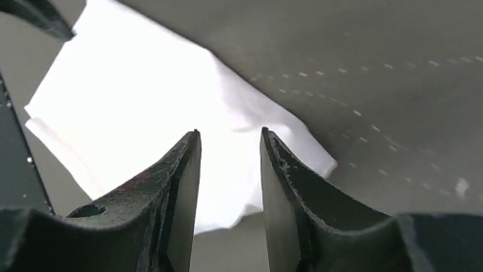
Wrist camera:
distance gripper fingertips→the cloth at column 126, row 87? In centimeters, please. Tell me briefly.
17.7 cm from the fingertips.

